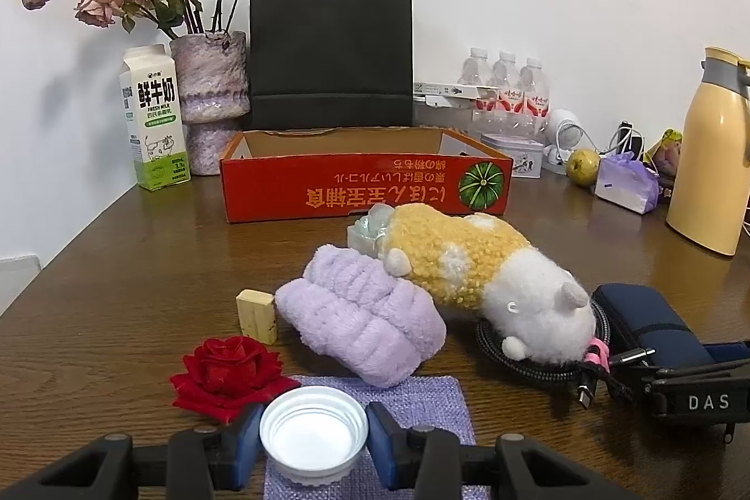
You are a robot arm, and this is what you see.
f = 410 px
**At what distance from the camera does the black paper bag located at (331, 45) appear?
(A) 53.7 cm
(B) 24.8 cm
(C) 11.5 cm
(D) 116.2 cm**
A

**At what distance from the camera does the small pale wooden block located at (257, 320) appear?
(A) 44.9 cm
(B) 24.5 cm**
B

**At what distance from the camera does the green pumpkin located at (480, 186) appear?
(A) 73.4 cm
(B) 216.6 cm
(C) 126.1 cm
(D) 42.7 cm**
D

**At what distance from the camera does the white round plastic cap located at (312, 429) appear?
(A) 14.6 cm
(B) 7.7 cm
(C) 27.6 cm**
A

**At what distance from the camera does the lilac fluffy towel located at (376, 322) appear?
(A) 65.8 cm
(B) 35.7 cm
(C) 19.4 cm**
C

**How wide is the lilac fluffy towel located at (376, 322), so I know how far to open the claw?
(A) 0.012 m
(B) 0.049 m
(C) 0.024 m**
B

